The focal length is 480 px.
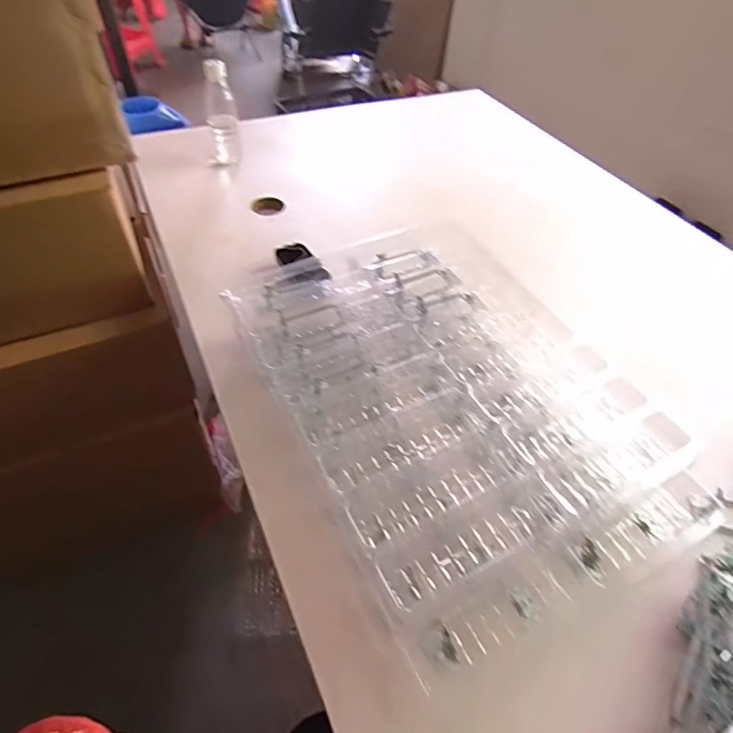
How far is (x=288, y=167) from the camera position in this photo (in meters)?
0.925

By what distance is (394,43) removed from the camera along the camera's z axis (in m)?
2.323

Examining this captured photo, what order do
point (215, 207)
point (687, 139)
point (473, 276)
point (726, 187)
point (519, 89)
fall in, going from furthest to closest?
point (519, 89)
point (687, 139)
point (726, 187)
point (215, 207)
point (473, 276)

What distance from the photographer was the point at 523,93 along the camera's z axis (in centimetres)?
229.4

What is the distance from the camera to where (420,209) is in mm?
953

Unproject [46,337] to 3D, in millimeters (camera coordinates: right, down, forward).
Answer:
(-507, -46, 753)

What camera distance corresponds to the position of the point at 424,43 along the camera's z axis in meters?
2.318

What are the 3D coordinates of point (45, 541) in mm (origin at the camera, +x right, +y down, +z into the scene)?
(-799, 435, 1182)

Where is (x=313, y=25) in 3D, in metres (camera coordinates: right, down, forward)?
(-0.237, -1.529, 2.130)

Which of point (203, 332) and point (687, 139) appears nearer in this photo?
point (203, 332)

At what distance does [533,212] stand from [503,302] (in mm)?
503

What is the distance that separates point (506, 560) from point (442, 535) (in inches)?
2.27

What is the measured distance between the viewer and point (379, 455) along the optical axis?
46.1 cm

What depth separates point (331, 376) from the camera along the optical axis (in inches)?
20.09

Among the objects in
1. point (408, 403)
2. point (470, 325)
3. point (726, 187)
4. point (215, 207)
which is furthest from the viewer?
point (726, 187)

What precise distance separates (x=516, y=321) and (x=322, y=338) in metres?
0.237

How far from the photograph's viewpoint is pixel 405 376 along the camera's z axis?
0.526 metres

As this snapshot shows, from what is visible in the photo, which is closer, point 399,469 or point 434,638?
point 434,638

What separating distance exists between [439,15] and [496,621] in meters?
2.584

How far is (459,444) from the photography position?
47.3 centimetres

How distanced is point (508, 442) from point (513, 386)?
74 millimetres

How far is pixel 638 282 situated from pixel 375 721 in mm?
826

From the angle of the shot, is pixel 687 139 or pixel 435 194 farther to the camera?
pixel 687 139
